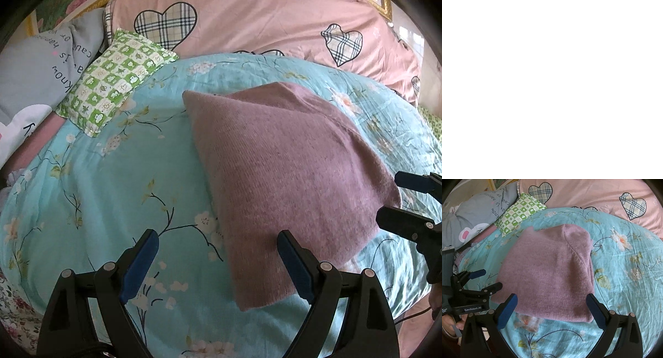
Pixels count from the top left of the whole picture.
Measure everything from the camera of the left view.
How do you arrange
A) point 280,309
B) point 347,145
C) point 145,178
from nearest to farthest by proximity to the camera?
point 280,309 → point 347,145 → point 145,178

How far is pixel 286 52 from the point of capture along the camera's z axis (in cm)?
41.0

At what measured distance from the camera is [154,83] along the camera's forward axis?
0.378 metres

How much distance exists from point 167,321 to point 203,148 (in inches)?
7.61

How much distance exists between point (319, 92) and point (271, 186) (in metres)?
0.362

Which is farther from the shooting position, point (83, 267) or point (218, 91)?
point (218, 91)

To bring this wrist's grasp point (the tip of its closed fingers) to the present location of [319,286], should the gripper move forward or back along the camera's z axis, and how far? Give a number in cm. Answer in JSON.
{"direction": "back", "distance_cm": 7.3}

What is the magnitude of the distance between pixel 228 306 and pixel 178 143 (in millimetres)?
235

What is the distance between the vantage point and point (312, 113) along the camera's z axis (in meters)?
0.192

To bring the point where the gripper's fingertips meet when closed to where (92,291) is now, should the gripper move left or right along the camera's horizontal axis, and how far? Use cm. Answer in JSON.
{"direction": "left", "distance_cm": 6.0}

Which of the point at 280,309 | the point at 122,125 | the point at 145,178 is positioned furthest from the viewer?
the point at 122,125

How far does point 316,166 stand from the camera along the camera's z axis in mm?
148

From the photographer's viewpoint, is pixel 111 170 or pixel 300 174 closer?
pixel 300 174

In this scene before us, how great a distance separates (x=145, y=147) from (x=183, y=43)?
0.412 metres

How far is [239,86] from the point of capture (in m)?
0.340

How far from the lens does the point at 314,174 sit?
0.144 m

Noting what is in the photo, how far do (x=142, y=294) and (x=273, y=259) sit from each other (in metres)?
0.133

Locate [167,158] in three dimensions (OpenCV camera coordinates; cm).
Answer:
(-7.5, -3.8, 24.5)

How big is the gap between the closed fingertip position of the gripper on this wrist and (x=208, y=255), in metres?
0.049

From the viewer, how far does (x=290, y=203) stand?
0.133 metres

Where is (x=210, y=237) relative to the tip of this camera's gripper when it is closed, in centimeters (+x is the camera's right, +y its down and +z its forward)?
(-0.7, 2.1, 4.2)

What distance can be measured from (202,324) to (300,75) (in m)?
0.546

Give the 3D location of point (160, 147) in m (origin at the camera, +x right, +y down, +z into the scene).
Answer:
(-0.092, -0.059, 0.261)

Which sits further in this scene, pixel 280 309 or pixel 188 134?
pixel 188 134

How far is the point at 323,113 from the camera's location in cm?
19.3

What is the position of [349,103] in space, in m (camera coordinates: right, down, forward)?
(0.357, -0.220, 0.320)

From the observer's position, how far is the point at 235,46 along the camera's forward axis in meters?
0.412
